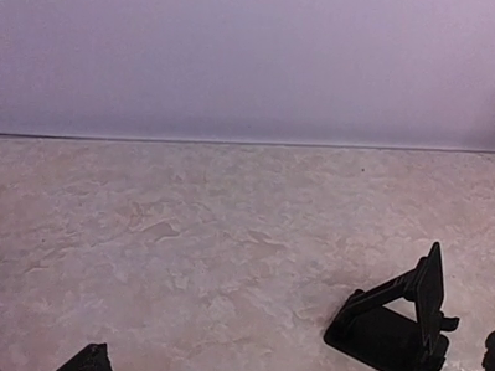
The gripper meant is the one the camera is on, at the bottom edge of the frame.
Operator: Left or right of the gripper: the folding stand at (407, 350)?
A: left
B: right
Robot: B
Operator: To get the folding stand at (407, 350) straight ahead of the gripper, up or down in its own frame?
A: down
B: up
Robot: A
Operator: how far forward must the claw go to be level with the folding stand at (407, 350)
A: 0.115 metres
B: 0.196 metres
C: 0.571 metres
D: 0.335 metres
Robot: B
